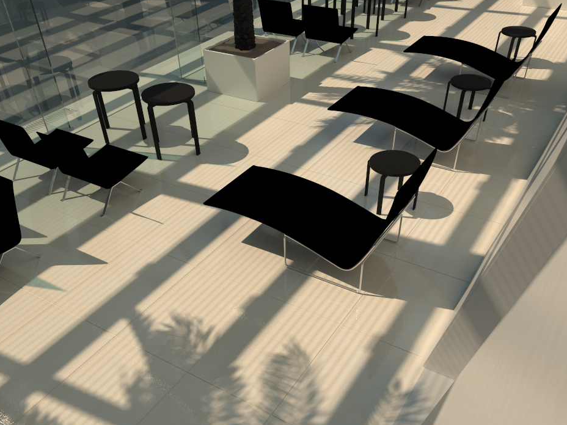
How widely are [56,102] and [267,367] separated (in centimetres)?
488

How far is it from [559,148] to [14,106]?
6.46 meters

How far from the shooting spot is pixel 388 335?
452 cm

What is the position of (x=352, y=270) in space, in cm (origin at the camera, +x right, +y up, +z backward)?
(68, -57, -528)

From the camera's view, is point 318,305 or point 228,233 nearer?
point 318,305

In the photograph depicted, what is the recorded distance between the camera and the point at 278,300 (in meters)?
4.93

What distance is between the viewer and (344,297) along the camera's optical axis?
16.2ft

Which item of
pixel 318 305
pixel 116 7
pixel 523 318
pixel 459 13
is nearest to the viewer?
pixel 523 318

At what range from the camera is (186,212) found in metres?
6.24

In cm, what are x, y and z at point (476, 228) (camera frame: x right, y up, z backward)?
(209, -18, -583)

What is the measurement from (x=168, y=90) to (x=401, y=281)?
4007 mm

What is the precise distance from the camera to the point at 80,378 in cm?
418

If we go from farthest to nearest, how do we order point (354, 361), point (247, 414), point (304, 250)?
point (304, 250) → point (354, 361) → point (247, 414)

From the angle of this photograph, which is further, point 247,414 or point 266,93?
point 266,93

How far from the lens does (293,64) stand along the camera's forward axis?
33.6 ft

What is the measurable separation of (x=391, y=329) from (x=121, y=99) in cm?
604

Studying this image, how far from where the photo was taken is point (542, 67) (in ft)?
32.1

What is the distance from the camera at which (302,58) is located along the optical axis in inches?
414

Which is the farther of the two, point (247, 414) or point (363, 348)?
point (363, 348)

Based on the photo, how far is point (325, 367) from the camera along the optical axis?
4.22 meters

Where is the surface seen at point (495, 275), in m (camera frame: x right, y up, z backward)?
(1.38, -0.41, -3.47)

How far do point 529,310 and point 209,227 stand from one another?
17.0ft

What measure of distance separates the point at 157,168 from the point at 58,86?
191 cm
